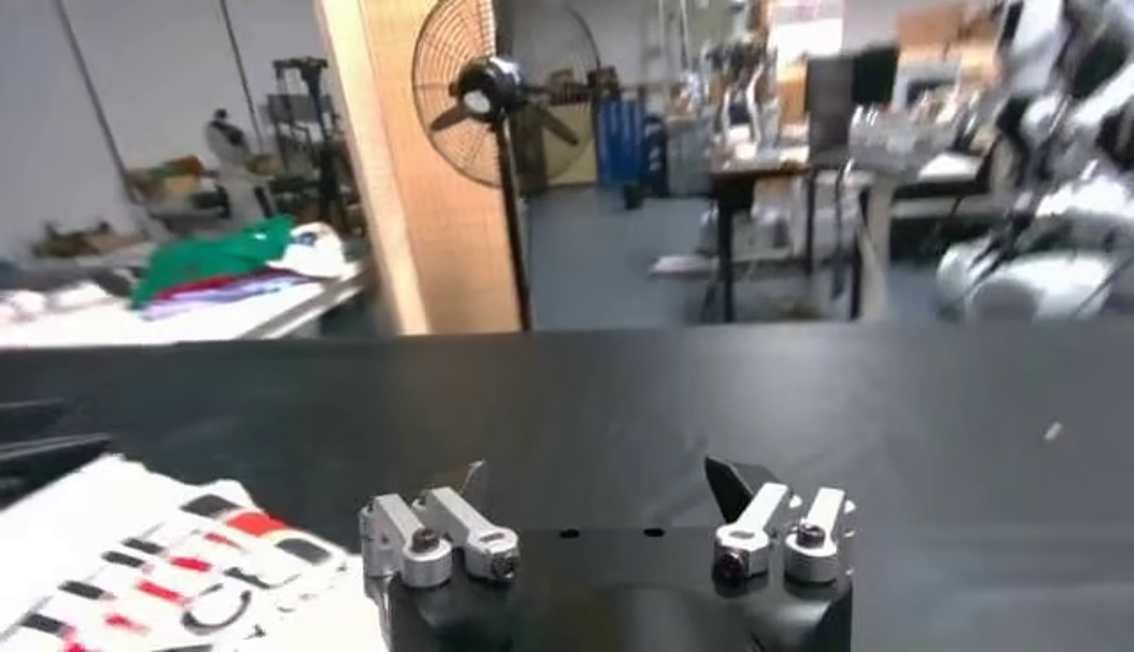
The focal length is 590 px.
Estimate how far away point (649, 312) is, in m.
3.001
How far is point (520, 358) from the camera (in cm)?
60.8
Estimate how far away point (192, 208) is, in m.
2.608
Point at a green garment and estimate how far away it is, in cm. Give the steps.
Pixel: (199, 259)
Edge pixels: (142, 280), (289, 234)
Apparent size = √((289 - 142)² + (280 - 234)²) = 154 px
Actual size ≈ 26.4 cm
Depth = focal length · actual size / apparent size = 590 · 26.4 / 154 = 101.1 cm
